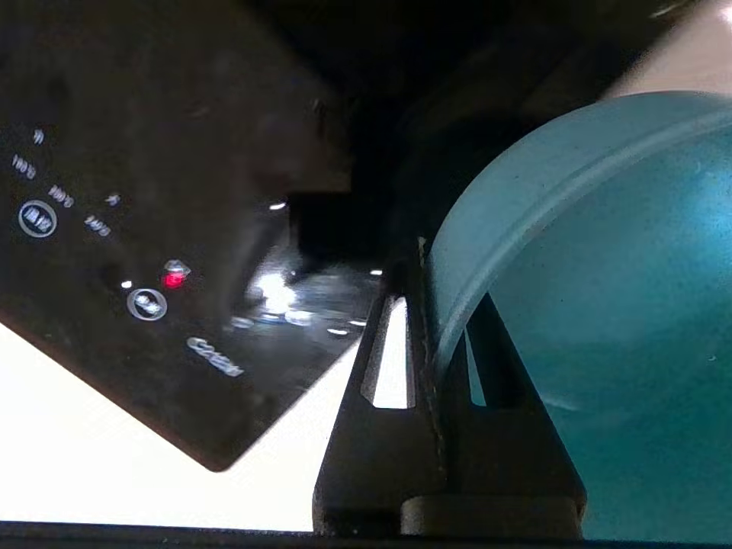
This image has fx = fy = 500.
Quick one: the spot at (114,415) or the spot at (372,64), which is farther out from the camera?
Farther: the spot at (114,415)

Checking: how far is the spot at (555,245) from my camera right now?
About 6.0 inches.

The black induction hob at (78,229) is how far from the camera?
The depth is 7.2 inches.

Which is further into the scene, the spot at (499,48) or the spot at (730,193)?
The farther one is the spot at (499,48).

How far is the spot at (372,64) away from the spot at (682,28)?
~4.5 inches

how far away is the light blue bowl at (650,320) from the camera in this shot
Maybe 6.4 inches.

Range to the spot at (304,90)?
That's 6.9 inches.

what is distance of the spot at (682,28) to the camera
Around 7.0 inches.

